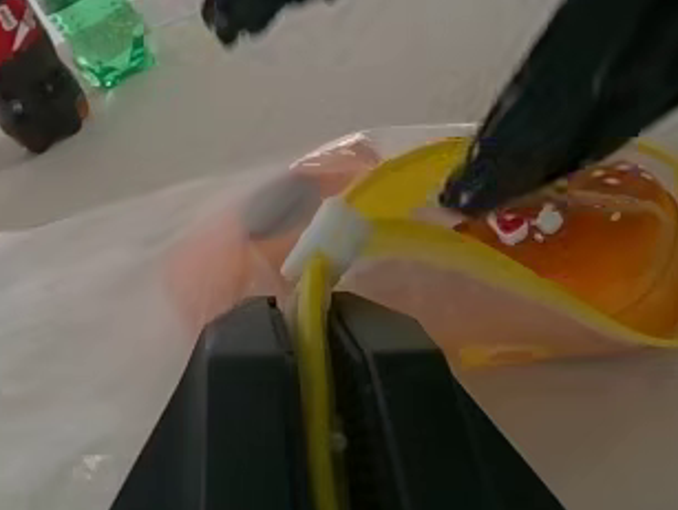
Looking through the camera, pixel (327,323) is about 9.1 centimeters away.
From the viewpoint of this photo, pixel (628,358) is 20.8 centimeters away.
Pixel (171,71) has a depth from the camera of 57.2 centimeters.
A straight line from pixel (367,237) to pixel (628,358) would be 11.7 centimeters long.
Comparing pixel (266,352) and pixel (367,237), the smaller distance from the camera belongs to pixel (266,352).
